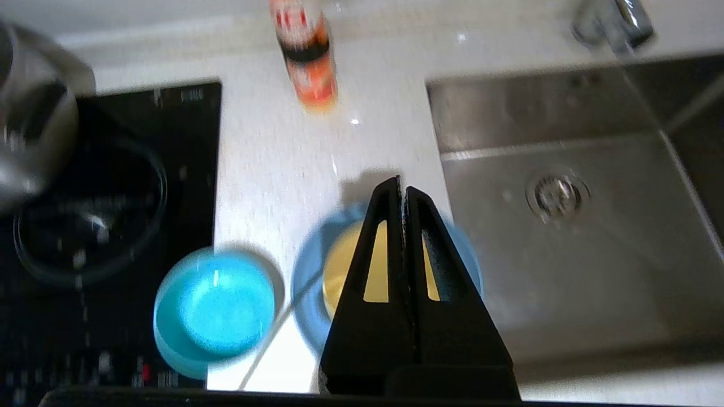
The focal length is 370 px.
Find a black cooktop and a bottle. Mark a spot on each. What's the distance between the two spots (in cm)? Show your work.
Black cooktop: pixel (94, 241), depth ~ 40.5 cm
Bottle: pixel (313, 91), depth ~ 43.2 cm
Difference across the image ~ 29.8 cm
Depth difference = 43.2 - 40.5 = 2.7 cm
Straight-line distance = sqrt(difference across the image**2 + depth difference**2) = sqrt(29.8**2 + 2.7**2) = 29.9 cm
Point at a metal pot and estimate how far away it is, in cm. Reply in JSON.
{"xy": [38, 108], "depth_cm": 37.3}
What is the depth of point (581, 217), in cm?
64.3
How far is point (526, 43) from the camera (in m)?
0.53
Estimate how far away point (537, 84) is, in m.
0.54
